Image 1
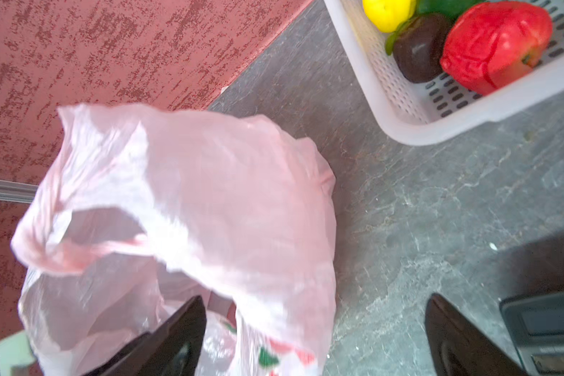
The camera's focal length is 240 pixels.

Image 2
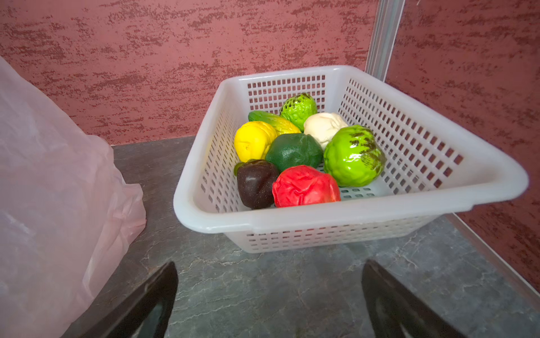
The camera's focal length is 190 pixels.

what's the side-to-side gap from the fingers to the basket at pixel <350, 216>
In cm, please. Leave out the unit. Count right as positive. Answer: 5.9
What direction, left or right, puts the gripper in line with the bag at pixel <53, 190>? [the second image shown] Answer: left
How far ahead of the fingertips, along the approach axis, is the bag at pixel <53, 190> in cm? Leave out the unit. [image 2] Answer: 6.6
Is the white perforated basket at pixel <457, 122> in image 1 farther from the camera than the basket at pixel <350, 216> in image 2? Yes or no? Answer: Yes.
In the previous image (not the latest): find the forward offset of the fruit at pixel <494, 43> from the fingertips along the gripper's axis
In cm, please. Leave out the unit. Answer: 14.4
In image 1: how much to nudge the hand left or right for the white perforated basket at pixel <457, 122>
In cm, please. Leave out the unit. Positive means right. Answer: 9.6
